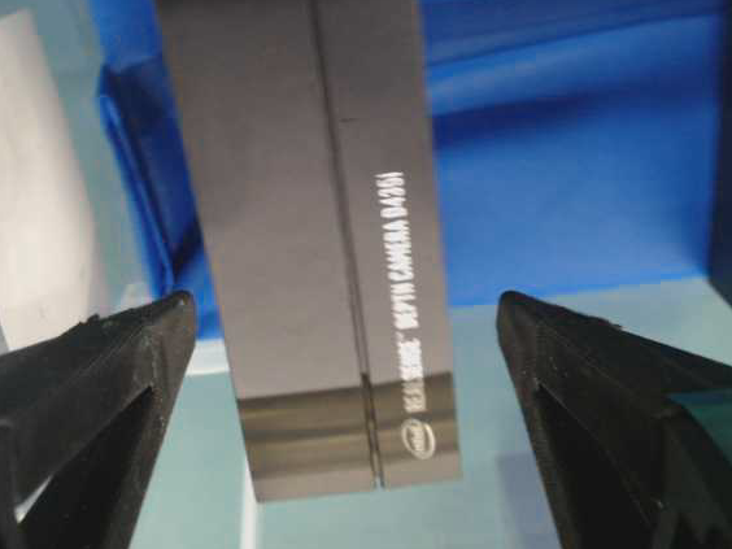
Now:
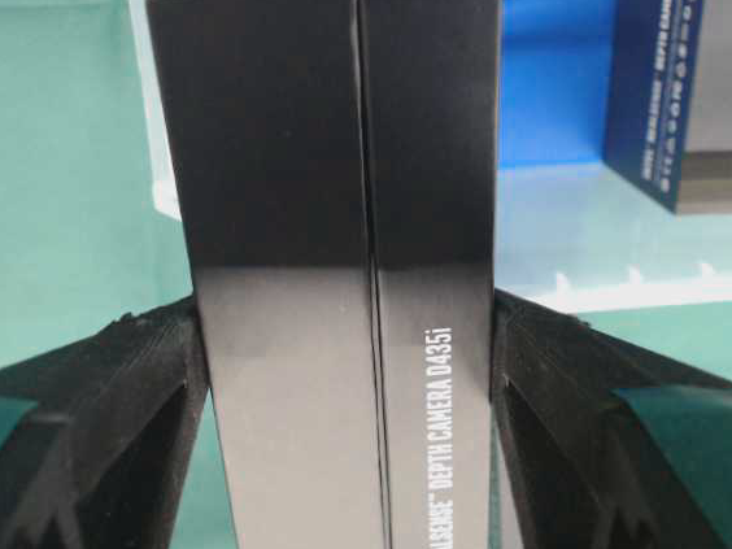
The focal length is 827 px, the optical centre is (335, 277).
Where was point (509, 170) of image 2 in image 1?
[562, 297]
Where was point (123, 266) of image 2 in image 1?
hidden
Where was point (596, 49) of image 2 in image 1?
[695, 114]
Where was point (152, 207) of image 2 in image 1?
hidden
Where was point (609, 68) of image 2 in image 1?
[717, 140]
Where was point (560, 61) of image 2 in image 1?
[637, 135]
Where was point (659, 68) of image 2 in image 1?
out of view
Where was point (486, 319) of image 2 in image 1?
moved
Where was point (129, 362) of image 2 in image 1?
on the gripper
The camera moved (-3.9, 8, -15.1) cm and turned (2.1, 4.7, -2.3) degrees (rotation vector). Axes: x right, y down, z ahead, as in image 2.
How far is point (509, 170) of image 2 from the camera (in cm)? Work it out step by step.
In image 1: (562, 297)
Lens distortion: small
With the camera's turn undone = (562, 297) rotated by (-2.1, -4.7, 2.3) degrees = (489, 334)
Shift in y = 334 - 170 = 164 px
Pixels from centre = 334 - 277 = 57 px
Depth = (focal length * move down - pixels from centre * move ahead) / shift = (827 * 8 - 57 * (-15.1)) / 164 = (6616 - (-860.7)) / 164 = 7476.7 / 164 = 45.6 cm
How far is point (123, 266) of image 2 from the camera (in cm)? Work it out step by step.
In image 1: hidden, so can't triangulate
Estimated depth ~ 47.4 cm
